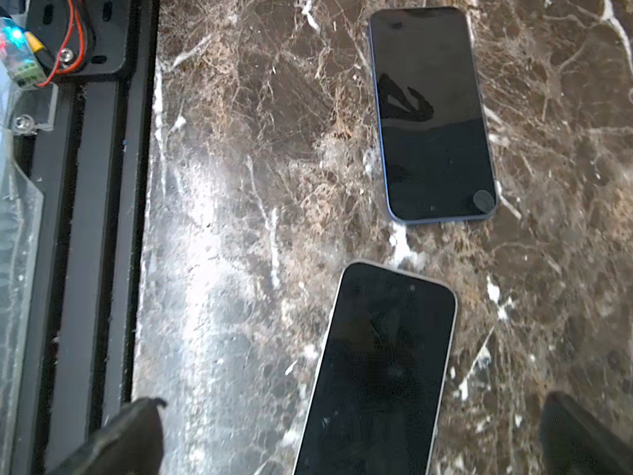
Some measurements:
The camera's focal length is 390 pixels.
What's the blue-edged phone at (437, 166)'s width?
7 centimetres.
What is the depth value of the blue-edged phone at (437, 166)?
26 centimetres.
